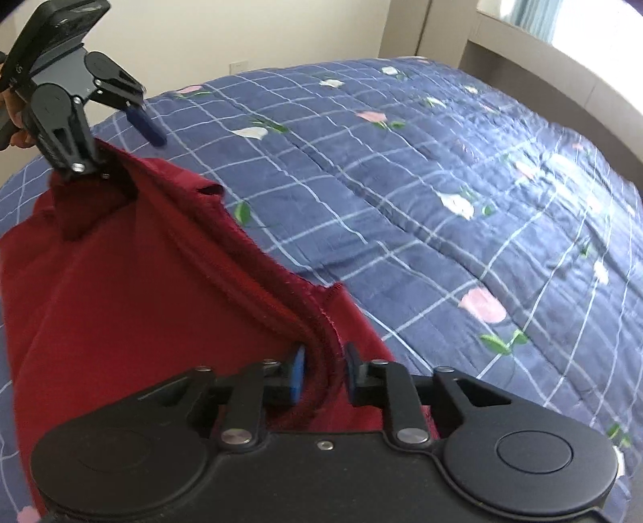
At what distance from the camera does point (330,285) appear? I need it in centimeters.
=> It's 23 centimeters away.
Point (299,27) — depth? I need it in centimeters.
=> The depth is 112 centimeters.
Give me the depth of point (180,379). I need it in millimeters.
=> It's 79 millimeters away.
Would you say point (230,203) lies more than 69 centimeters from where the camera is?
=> nope
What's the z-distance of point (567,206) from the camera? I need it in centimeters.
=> 39 centimeters.
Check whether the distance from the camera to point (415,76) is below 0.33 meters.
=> nope
